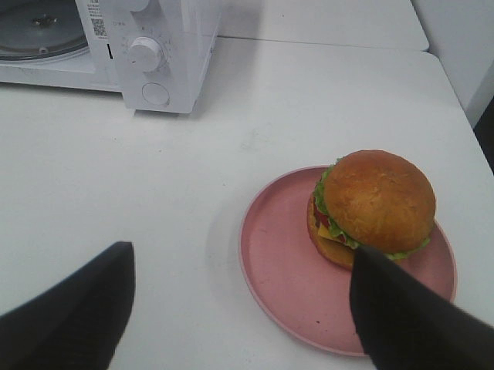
Which is nearer the gripper: the round pink plate at (279, 263), or the burger at (374, 205)? The burger
